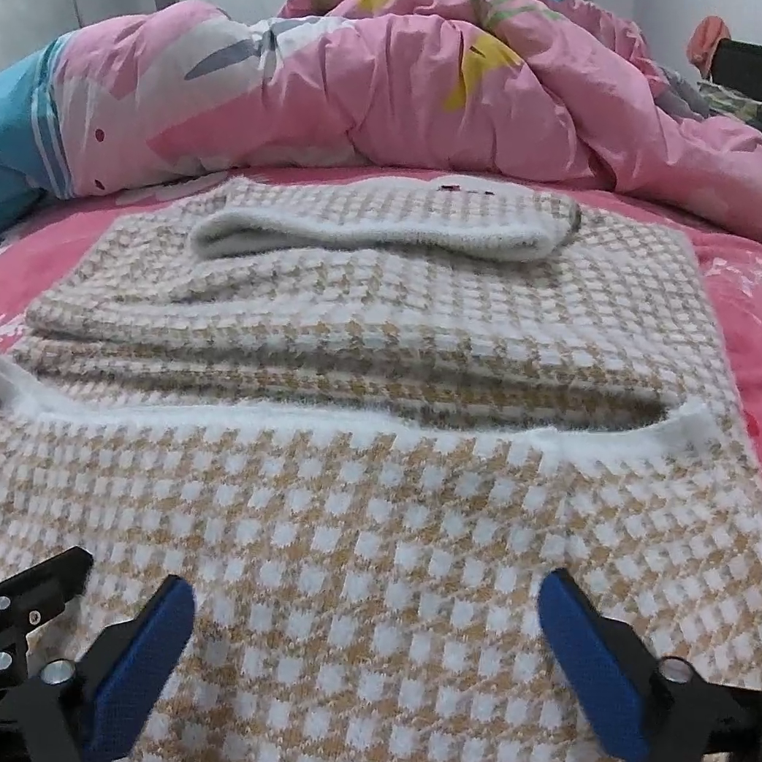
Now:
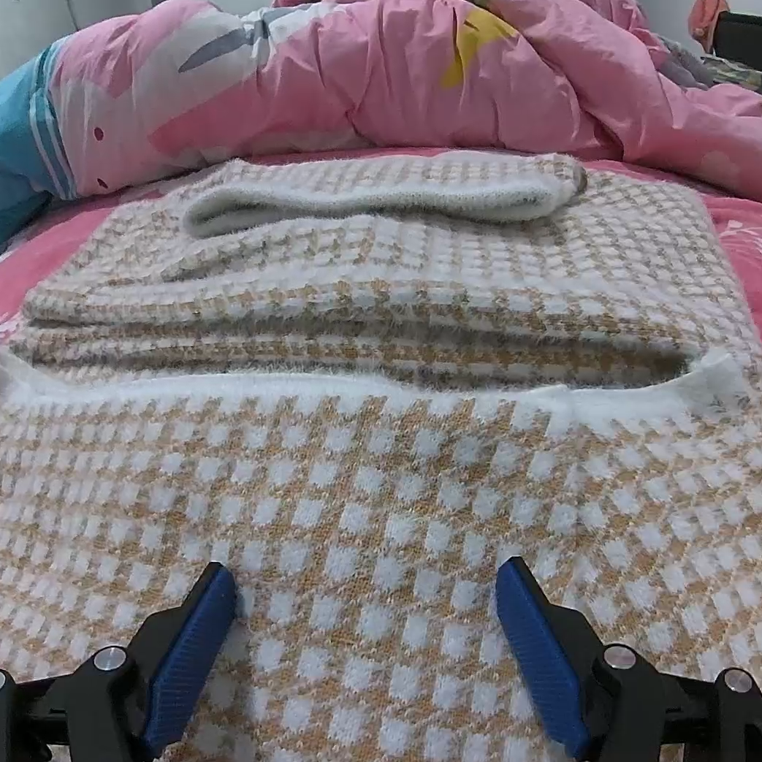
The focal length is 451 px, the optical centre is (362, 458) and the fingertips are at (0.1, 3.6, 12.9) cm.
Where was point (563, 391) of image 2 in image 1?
[554, 433]
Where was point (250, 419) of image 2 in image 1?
[267, 450]
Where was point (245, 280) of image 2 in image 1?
[258, 310]
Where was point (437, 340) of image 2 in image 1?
[439, 381]
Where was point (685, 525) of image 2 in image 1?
[658, 558]
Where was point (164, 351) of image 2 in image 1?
[174, 374]
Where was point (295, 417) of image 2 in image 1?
[310, 450]
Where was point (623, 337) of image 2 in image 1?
[609, 386]
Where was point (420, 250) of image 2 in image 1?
[424, 290]
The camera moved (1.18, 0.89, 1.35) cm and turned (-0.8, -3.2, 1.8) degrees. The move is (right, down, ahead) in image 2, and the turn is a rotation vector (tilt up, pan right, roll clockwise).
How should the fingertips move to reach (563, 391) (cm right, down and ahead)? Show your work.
Same point in image 1: (554, 433)
Lens distortion: too large to triangulate
Depth by eye: about 13.6 cm
Right of the camera: about 6.6 cm
Down from the camera: about -2.2 cm
Offset = (right, down, depth) - fingertips = (6.6, -2.2, 13.6) - (0.1, 3.6, 12.9) = (6.5, -5.8, 0.7) cm
Between the fingers? no
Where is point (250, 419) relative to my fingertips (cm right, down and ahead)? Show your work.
Same point in image 1: (267, 450)
Lens distortion: small
With the camera's turn undone = (267, 450) rotated by (0.8, 3.2, -1.8) degrees = (293, 446)
Disparity in x = 293 - 250 = 43 px
Pixels from centre = 293 - 362 = -69 px
Depth = (focal length * move right - pixels from centre * move ahead) / disparity = (451 * 1.18 - (-69) * 1.35) / 43 = (532.18 - (-93.15)) / 43 = 625.33 / 43 = 14.5 cm
Right of the camera = (x - centre x) * depth / focal length = (250 - 362) * 14.5 / 451 = -3.6 cm
Down from the camera = (y - centre y) * depth / focal length = (419 - 458) * 14.5 / 451 = -1.3 cm
Offset = (right, down, depth) - fingertips = (-3.6, -1.3, 14.5) - (0.1, 3.6, 12.9) = (-3.7, -4.9, 1.6) cm
Between the fingers? no
